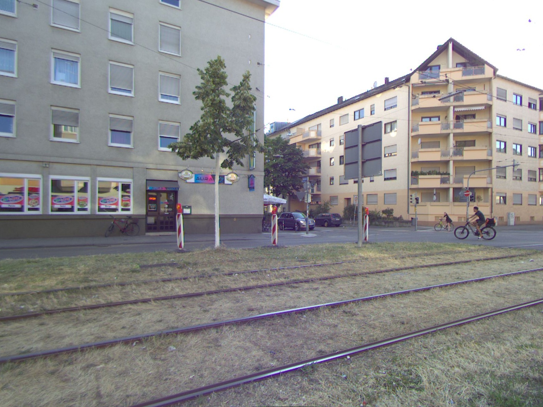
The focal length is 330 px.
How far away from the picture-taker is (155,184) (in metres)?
18.7

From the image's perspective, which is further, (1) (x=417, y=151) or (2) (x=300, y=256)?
(1) (x=417, y=151)

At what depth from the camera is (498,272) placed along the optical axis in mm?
6951

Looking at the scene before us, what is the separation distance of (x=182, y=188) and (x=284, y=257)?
12522 millimetres

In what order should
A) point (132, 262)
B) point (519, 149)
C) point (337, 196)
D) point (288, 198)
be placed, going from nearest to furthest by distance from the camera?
point (132, 262) → point (519, 149) → point (337, 196) → point (288, 198)

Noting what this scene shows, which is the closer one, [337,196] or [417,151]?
[417,151]

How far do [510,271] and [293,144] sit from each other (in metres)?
44.0

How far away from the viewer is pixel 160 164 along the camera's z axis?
1942cm

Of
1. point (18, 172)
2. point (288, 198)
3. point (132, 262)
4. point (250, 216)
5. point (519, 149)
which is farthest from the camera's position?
point (288, 198)

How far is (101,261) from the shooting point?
8028 mm

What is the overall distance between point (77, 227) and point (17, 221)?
2.43 metres

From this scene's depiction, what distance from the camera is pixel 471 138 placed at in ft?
116

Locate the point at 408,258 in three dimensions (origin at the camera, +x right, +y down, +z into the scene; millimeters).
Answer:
(3829, 1473, 9133)

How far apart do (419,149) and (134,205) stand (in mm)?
28994

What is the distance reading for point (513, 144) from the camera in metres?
37.3

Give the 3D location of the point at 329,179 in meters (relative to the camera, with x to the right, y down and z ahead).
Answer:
(8.66, -3.38, 49.77)

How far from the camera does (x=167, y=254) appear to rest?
9308 mm

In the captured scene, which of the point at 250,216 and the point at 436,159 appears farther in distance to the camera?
the point at 436,159

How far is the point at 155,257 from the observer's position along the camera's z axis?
876cm

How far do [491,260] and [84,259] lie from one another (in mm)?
10524

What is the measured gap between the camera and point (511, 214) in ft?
120

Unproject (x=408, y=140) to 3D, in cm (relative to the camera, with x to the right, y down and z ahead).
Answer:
(1515, -664, 3606)

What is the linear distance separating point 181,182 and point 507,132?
3670 cm
